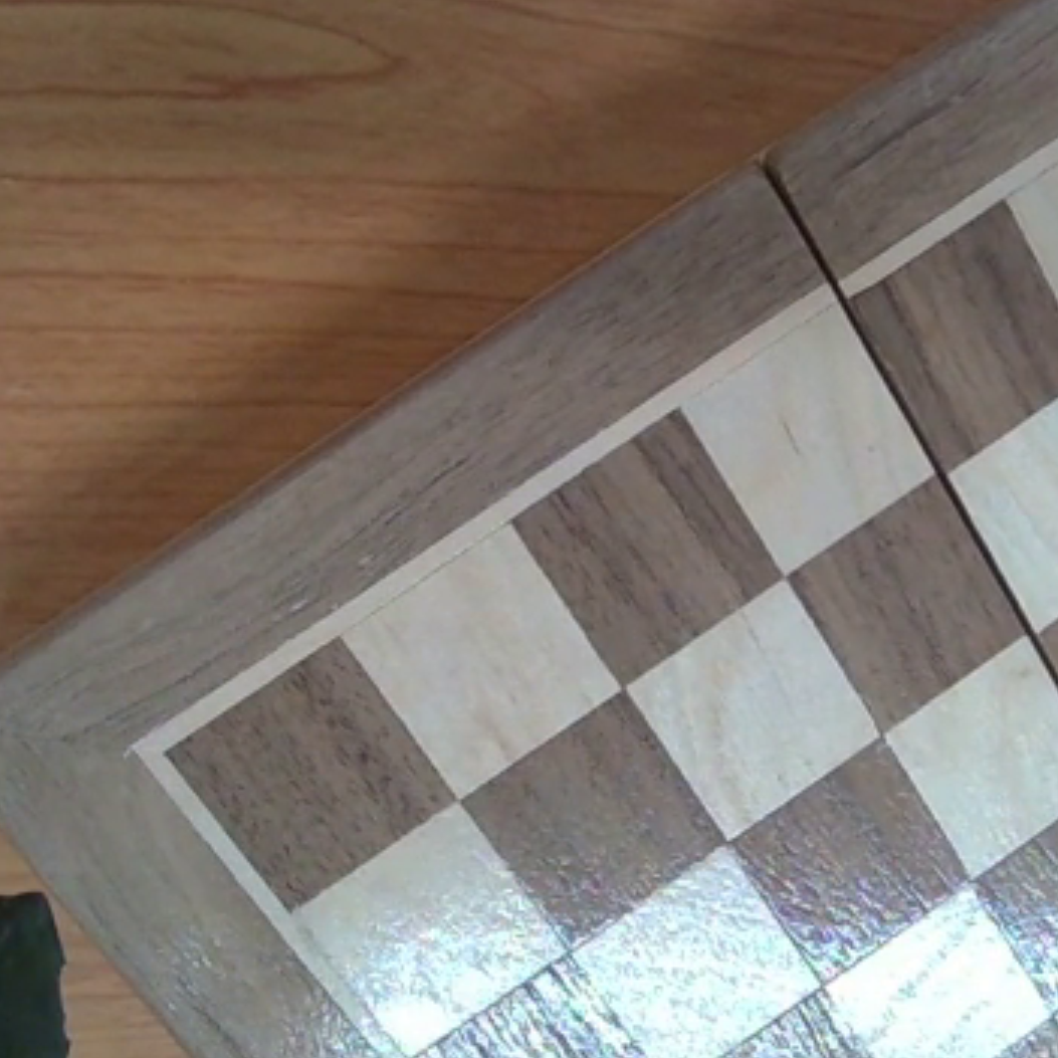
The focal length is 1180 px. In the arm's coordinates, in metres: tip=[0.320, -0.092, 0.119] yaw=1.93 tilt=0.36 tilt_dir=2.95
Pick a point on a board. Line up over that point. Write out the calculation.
Board: at (646, 809)
Going straight down, the gripper lands at: (502, 709)
Error right in the image ≈ 0.022 m
Error up in the image ≈ -0.017 m
Image right, in the arm's axes = (cos(yaw), sin(yaw)) = (cos(1.93), sin(1.93)) = (-0.352, 0.936)
Image up, in the arm's axes = (-sin(yaw), cos(yaw)) = (-0.936, -0.352)
Move = error right × image right + error up × image up = 0.022 × (-0.352, 0.936) + (-0.017) × (-0.936, -0.352) = (0.008, 0.027) m
Target = tip + move = (0.320, -0.092) + (0.008, 0.027) = (0.328, -0.065) m
Length of the move = √(0.008² + 0.027²) = 0.028 m
Already lined up (within 0.02 m)? 0.028 ≥ 0.02, so no
